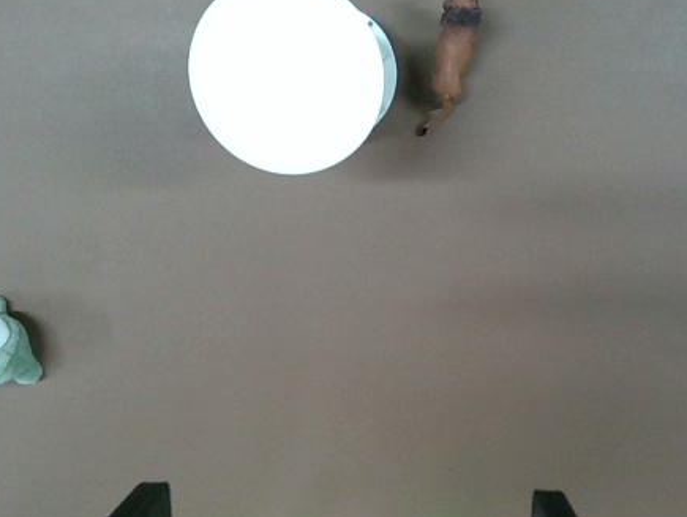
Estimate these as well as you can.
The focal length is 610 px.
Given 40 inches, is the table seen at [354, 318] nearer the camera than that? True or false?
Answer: True.
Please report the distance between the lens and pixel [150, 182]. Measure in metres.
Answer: Approximately 0.625 metres.
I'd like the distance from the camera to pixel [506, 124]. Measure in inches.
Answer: Approximately 23.1 inches.
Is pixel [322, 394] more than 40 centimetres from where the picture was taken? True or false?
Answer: True.
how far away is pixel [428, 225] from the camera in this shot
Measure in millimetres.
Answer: Approximately 615 millimetres.
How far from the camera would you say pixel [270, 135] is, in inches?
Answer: Approximately 14.8 inches.
